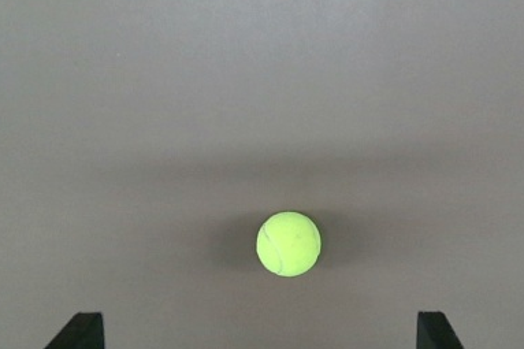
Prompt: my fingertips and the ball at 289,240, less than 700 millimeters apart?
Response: yes

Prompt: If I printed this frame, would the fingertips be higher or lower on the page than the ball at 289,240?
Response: lower

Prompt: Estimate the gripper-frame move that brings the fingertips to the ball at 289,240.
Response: right by 4 millimeters, down by 81 millimeters, forward by 340 millimeters

